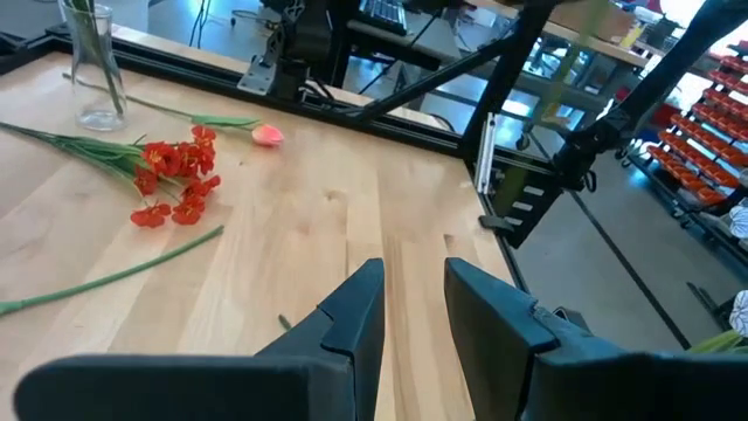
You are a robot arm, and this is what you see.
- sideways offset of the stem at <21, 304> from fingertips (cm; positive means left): 29.3
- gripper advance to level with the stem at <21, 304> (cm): 15.8
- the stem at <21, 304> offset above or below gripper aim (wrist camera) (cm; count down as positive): 11.4
